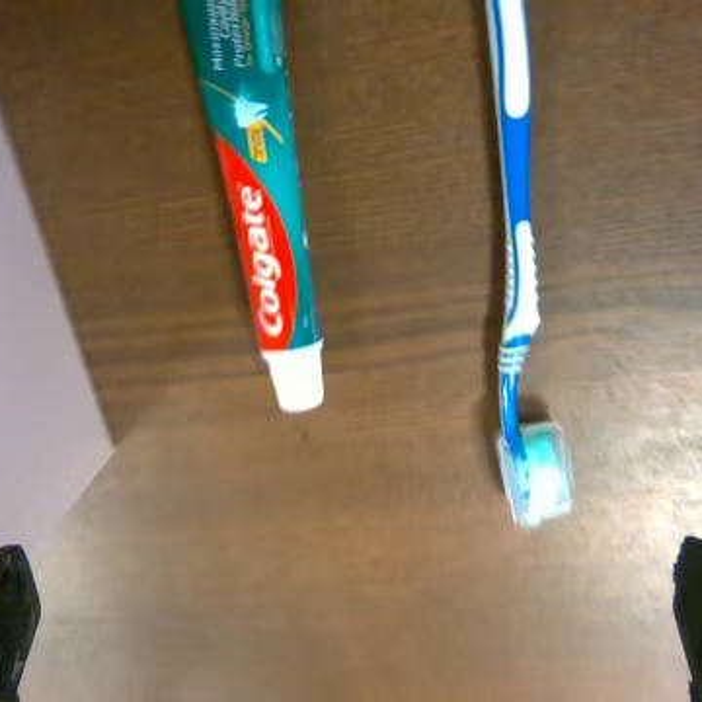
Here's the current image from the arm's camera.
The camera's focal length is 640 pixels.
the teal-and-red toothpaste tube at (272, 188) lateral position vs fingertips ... 2.1 cm to the left
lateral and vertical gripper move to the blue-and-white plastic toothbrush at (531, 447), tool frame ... 6.9 cm to the right; 5.5 cm down
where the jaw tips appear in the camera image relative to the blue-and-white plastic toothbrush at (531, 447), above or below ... Below
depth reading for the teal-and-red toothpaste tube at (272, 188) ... 19.4 cm
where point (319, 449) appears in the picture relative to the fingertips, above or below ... Above
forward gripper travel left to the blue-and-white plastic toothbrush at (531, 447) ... 12.0 cm
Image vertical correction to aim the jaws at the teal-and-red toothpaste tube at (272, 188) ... Up
